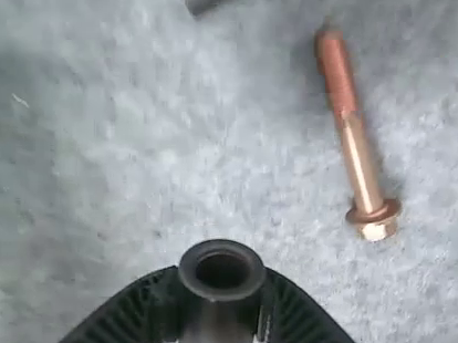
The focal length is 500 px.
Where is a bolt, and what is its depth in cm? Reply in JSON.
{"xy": [373, 212], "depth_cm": 18.2}
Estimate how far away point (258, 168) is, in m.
0.188
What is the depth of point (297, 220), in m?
0.197
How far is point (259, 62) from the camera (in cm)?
17.1
